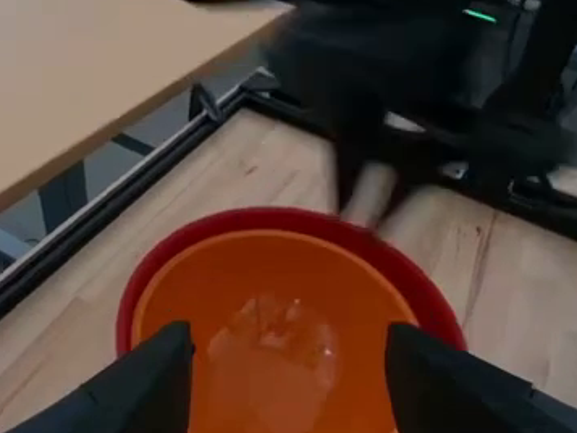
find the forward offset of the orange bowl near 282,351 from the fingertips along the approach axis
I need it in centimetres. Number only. 31.3
